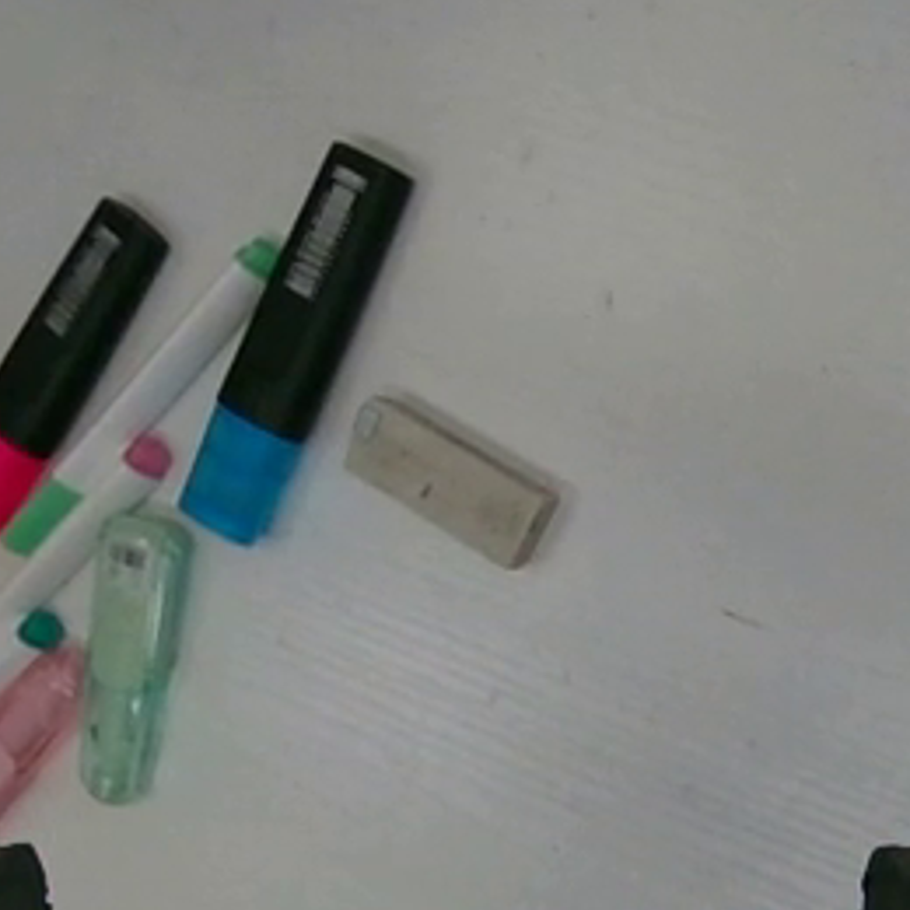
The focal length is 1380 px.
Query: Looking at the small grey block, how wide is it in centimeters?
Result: 2.3
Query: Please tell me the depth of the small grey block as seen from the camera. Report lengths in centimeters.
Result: 34.3
